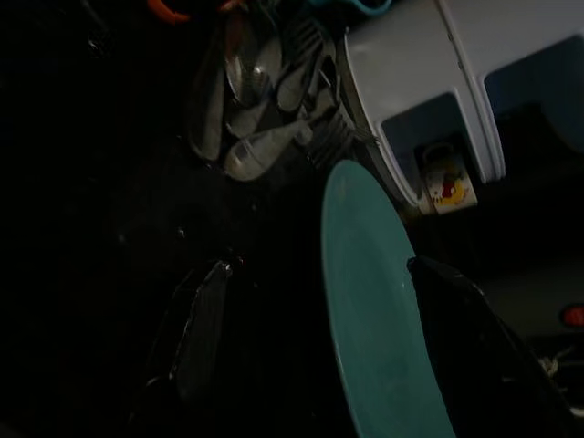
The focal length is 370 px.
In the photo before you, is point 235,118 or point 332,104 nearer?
point 235,118

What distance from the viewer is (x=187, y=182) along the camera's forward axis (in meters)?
0.137

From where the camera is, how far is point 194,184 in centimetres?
14.0

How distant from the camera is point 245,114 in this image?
0.181m

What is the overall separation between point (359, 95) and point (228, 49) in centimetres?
22.9

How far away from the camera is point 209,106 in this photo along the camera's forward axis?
0.157m

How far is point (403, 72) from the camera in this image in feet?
1.193

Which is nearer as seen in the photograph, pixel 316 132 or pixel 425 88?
pixel 316 132

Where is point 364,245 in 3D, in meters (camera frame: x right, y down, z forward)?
(0.050, 0.022, 0.268)

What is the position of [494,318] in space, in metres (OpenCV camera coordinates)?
(0.042, 0.021, 0.077)

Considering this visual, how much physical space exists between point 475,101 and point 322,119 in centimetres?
18.3

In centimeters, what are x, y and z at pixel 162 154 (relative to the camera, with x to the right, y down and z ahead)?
(-4.6, -2.1, 13.0)

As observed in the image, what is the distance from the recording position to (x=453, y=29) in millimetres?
344

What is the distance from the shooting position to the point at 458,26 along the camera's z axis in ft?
1.122

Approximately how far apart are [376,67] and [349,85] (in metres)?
0.031

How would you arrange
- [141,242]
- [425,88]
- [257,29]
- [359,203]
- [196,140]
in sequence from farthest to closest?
[425,88] → [359,203] → [257,29] → [196,140] → [141,242]

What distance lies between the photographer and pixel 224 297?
4.43 inches

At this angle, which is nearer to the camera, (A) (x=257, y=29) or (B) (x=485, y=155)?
(A) (x=257, y=29)

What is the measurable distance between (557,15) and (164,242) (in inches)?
14.55

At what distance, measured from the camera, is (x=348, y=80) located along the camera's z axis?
0.388 m

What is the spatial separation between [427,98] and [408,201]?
13.0 cm

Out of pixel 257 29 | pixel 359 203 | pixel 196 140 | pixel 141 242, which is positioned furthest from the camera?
pixel 359 203

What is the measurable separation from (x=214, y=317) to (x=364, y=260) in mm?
177
